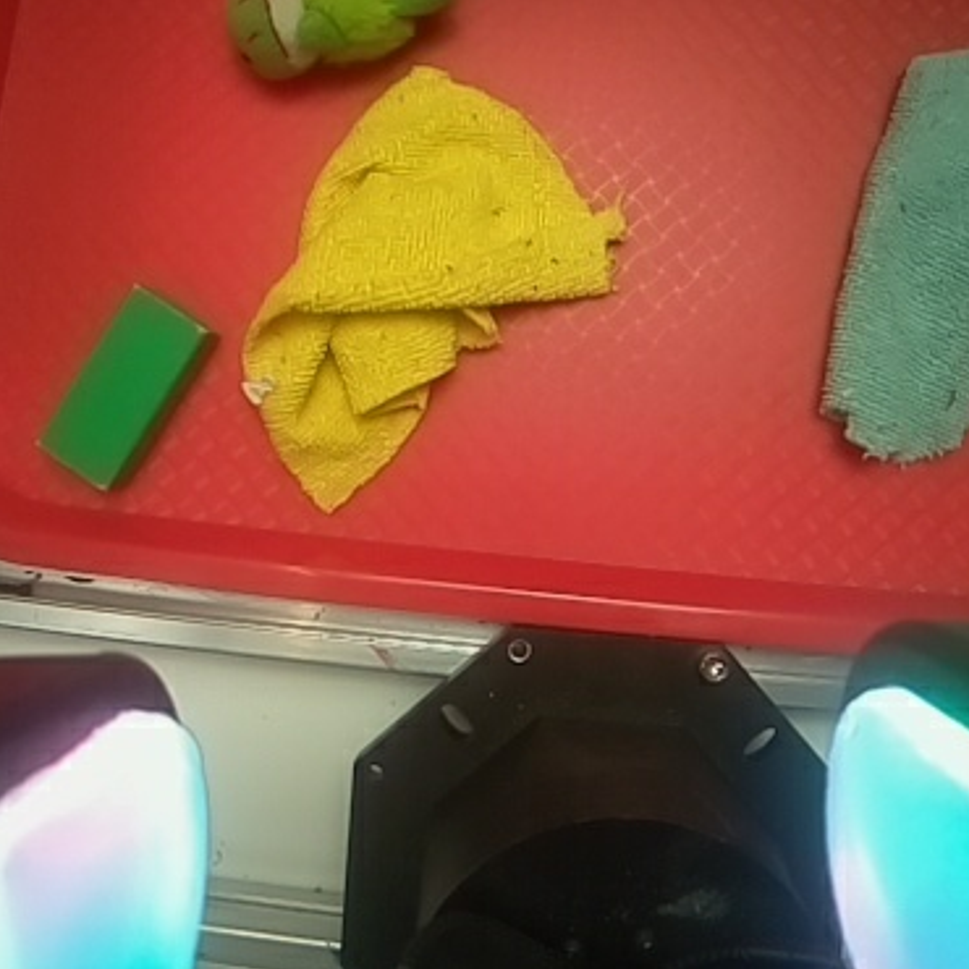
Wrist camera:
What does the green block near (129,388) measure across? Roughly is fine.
3 cm.

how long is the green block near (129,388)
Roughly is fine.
6 cm.

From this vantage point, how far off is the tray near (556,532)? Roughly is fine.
29 cm.

